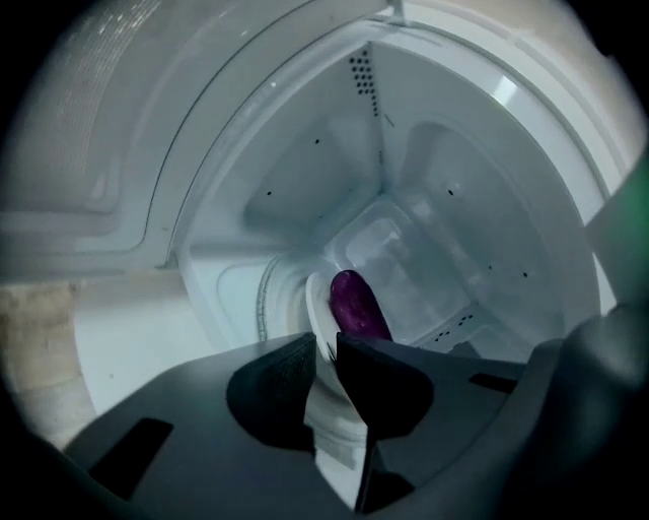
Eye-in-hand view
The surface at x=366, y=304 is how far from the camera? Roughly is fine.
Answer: The surface at x=366, y=304 appears at a camera distance of 141 millimetres.
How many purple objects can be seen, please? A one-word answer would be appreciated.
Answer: One
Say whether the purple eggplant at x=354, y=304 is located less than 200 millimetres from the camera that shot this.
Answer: Yes.
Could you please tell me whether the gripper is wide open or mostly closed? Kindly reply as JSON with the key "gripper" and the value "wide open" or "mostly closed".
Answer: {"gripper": "mostly closed"}
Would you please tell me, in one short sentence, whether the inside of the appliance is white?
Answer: Yes, the inside of the appliance is white.
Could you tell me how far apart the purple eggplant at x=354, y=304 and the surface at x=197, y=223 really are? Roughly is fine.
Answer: Between the purple eggplant at x=354, y=304 and the surface at x=197, y=223, the distance is 143 millimetres.
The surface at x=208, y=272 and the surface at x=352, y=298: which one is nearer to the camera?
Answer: Of the surface at x=208, y=272 and the surface at x=352, y=298, nearest the camera position is the surface at x=208, y=272.
